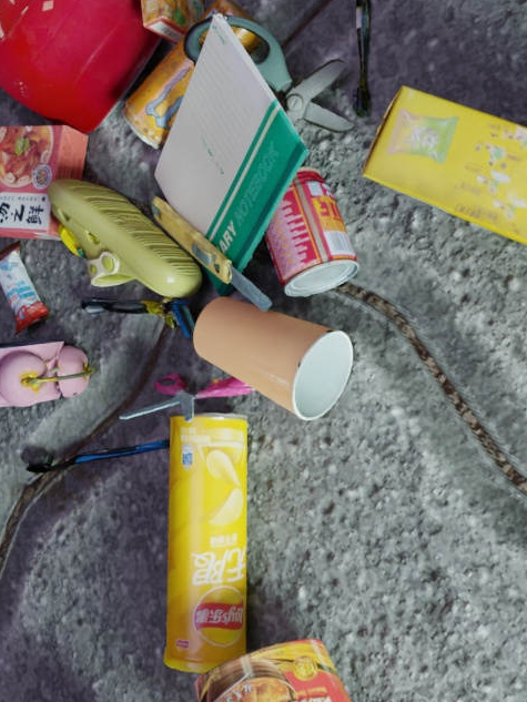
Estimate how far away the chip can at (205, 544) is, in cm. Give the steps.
Edges: (210, 413), (205, 671)
Actual span across the line of sight ≈ 22.2 cm
Span in the image = √((210 - 205)² + (671 - 413)²) = 258 px
Focal length ≈ 1020 px
Distance = focal length × actual span / span in the image = 1020 × 22.2 / 258 = 87.8 cm
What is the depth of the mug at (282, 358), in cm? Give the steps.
Edges: (192, 335), (347, 382)
Actual span across the line of sight ≈ 13.7 cm
Span in the image = √((347 - 192)² + (382 - 335)²) = 162 px
Distance = focal length × actual span / span in the image = 1020 × 13.7 / 162 = 86.3 cm
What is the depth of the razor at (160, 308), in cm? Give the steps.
Edges: (81, 300), (193, 328)
Actual span across the line of sight ≈ 11.1 cm
Span in the image = √((193 - 81)² + (328 - 300)²) = 115 px
Distance = focal length × actual span / span in the image = 1020 × 11.1 / 115 = 98.5 cm
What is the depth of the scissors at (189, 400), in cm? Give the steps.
Edges: (120, 419), (253, 391)
Actual span across the line of sight ≈ 11.9 cm
Span in the image = √((253 - 120)² + (419 - 391)²) = 136 px
Distance = focal length × actual span / span in the image = 1020 × 11.9 / 136 = 89.2 cm
